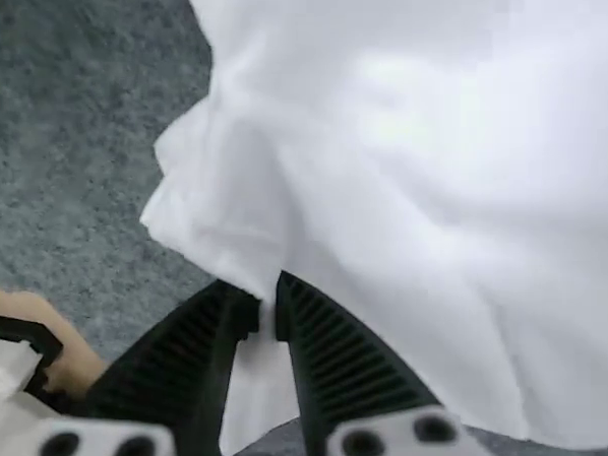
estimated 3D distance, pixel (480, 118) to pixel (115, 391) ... 9.4 cm
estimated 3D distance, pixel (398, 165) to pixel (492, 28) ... 3.4 cm
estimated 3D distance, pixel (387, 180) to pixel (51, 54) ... 8.9 cm
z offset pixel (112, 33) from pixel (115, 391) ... 2.1 cm
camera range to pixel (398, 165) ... 11.2 cm
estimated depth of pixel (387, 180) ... 11.5 cm
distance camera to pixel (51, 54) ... 11.3 cm
